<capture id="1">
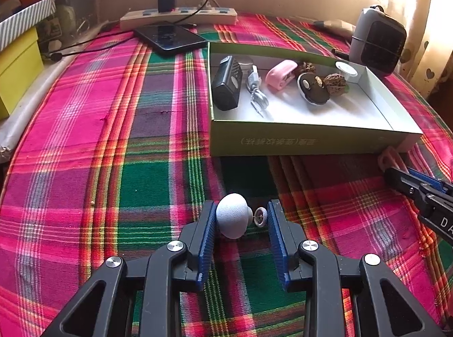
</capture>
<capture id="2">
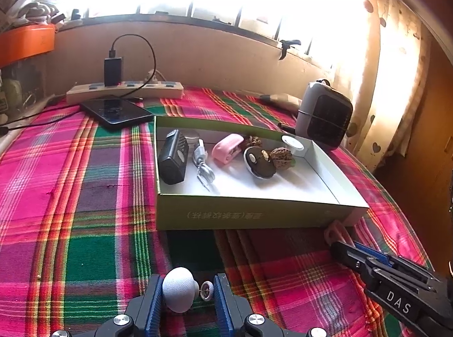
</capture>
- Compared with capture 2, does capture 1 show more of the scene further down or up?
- Down
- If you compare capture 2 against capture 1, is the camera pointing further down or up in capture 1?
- Down
